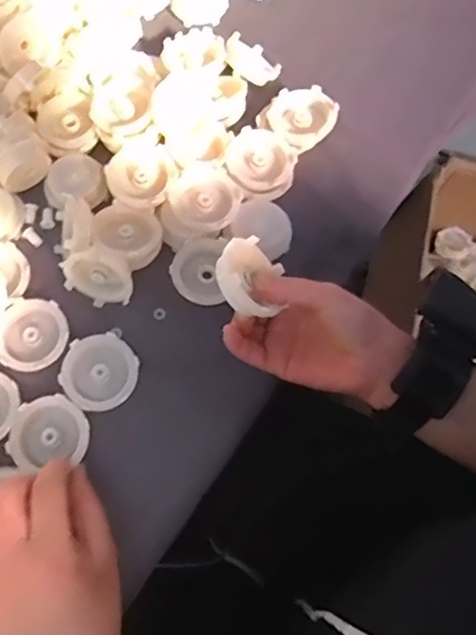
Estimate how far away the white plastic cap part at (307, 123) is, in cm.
50.0
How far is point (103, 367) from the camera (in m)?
0.42
